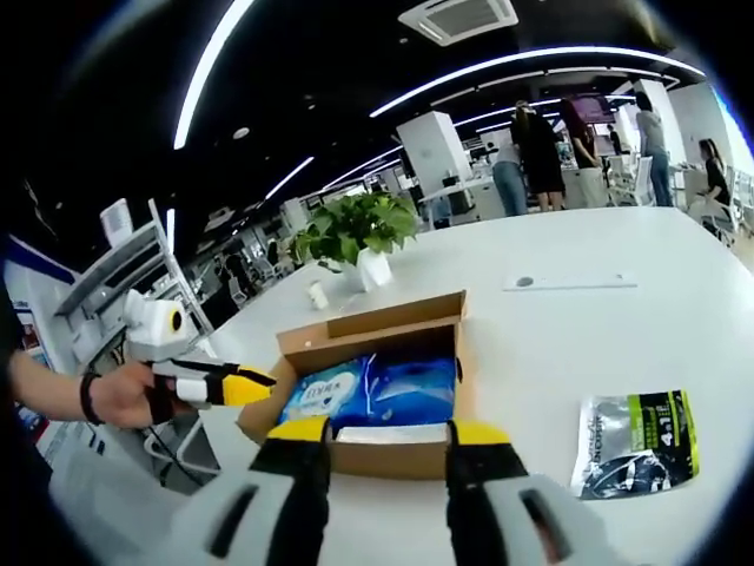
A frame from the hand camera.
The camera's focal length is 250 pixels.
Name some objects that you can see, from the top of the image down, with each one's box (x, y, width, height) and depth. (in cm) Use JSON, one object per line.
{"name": "green potted plant", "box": [290, 192, 127, 99], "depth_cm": 65.5}
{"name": "white office chair", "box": [256, 257, 20, 25], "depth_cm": 536.0}
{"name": "white office chair", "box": [229, 277, 20, 31], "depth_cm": 429.5}
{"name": "open cardboard box", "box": [238, 291, 237, 189], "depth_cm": 35.4}
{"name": "blue plastic package", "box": [279, 356, 96, 73], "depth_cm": 30.7}
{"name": "blue plastic package", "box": [368, 358, 88, 68], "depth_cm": 25.1}

